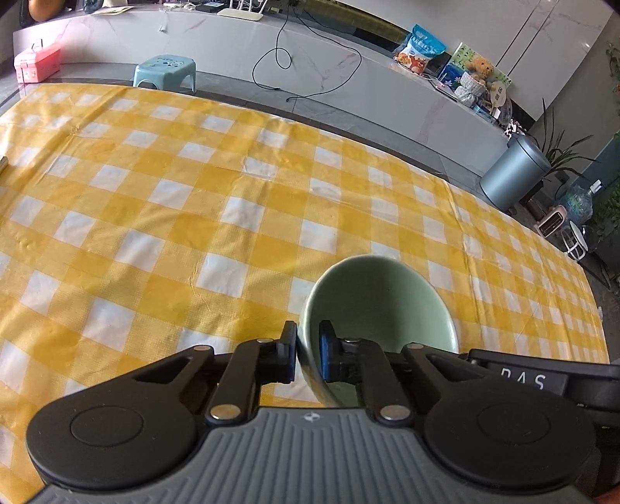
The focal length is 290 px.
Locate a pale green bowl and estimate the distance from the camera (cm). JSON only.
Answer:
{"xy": [380, 295], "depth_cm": 18.1}

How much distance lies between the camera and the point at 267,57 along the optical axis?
1.044m

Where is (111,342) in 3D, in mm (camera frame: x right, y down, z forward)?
(-118, 49, 137)

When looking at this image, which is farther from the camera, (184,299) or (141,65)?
(141,65)

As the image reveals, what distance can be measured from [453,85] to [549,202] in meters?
1.321

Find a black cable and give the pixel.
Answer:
[286,61]

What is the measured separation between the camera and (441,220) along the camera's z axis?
30.6cm

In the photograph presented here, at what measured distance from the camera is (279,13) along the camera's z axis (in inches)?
39.66

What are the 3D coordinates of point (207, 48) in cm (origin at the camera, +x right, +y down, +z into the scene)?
(-46.4, -95.3, 99.2)

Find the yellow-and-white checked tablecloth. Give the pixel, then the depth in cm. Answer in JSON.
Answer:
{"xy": [233, 186], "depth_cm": 23.2}

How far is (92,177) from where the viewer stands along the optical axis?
188mm

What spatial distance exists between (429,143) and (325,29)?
0.788m

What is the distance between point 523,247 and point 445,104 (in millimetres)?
1108

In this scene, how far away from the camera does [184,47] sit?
97.3cm

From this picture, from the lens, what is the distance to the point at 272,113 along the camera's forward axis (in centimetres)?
106.2

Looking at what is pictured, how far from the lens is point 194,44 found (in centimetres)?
96.6

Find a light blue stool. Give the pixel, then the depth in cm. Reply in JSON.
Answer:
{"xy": [165, 69], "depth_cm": 79.4}

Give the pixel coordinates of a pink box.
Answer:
[37, 64]

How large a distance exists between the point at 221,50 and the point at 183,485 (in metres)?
1.427

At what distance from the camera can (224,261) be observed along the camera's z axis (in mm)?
193

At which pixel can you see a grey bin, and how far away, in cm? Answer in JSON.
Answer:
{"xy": [512, 174], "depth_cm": 118.0}

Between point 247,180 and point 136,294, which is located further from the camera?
point 247,180

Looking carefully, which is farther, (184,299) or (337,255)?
(337,255)
